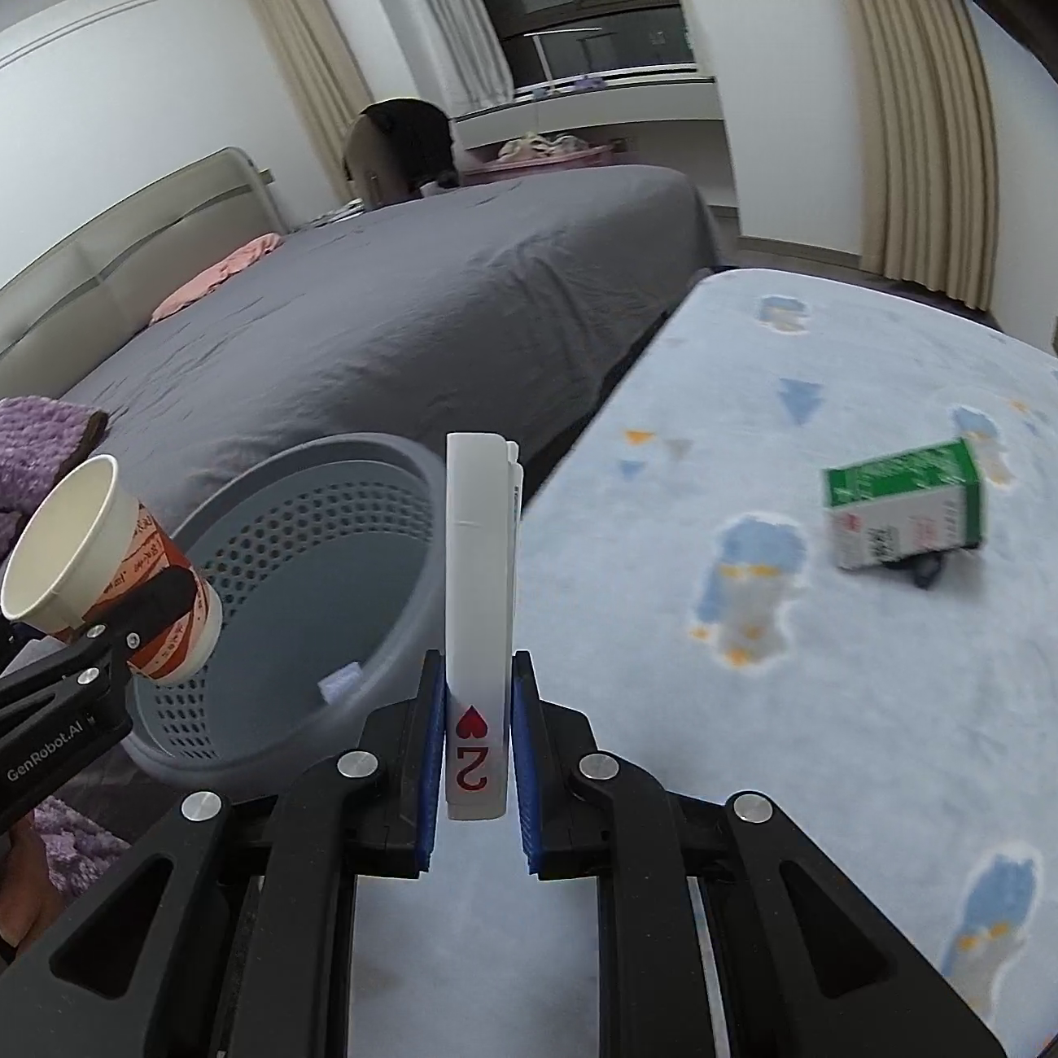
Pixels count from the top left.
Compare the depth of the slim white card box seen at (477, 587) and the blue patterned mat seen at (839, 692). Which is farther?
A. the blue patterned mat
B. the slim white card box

A. the blue patterned mat

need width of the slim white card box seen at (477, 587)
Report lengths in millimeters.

15 mm

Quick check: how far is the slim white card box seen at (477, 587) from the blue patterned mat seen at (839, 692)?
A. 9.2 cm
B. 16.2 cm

B. 16.2 cm

